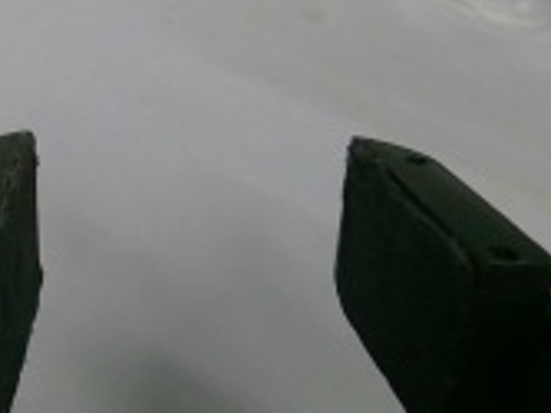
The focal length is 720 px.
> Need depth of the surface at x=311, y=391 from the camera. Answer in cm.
about 14.4 cm
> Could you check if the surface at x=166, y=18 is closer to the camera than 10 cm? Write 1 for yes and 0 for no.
0
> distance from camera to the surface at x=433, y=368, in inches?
about 3.3 in
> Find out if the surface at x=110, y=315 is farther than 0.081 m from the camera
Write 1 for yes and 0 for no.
1
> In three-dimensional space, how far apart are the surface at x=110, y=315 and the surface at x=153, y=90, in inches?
about 2.3 in
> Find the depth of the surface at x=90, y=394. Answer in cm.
about 13.3 cm
